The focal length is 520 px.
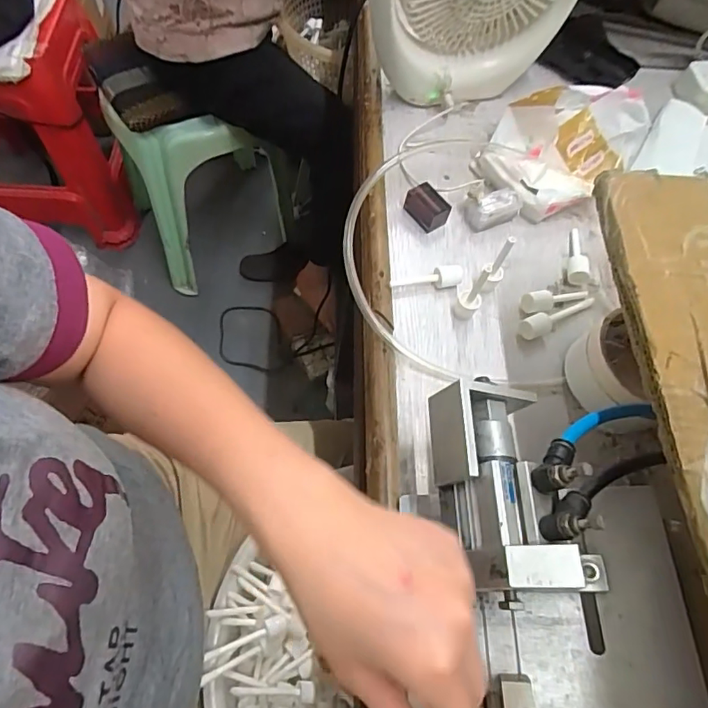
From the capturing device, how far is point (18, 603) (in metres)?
0.194

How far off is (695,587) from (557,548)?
13.3 cm

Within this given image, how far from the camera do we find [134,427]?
0.941 feet

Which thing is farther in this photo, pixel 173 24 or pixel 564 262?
pixel 173 24

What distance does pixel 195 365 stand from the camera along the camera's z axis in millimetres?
299

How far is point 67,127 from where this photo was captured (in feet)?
3.320

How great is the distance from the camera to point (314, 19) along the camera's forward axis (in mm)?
994

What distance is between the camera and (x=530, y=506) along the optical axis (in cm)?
29.0

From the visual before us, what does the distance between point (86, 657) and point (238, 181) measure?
143.0 centimetres

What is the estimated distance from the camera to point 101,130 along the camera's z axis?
1.399m

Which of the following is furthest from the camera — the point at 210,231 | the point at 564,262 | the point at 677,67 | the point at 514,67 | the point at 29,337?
the point at 210,231

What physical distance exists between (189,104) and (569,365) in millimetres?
806

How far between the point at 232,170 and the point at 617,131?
3.950ft

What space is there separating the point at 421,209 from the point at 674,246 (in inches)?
8.88

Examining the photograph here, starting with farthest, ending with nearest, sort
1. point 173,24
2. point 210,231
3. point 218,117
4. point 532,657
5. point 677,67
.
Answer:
point 210,231 > point 218,117 > point 173,24 > point 677,67 > point 532,657

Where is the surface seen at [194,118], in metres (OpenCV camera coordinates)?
(-0.289, -0.423, 0.910)

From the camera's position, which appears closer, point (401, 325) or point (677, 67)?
point (401, 325)

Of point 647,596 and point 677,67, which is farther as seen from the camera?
point 677,67

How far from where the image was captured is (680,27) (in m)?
0.683

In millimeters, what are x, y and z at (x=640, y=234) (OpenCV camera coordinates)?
(174, -73, 327)

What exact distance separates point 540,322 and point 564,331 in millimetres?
32

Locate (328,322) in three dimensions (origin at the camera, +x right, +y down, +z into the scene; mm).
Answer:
(-62, -73, 1167)

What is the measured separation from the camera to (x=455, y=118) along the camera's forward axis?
56.8 cm
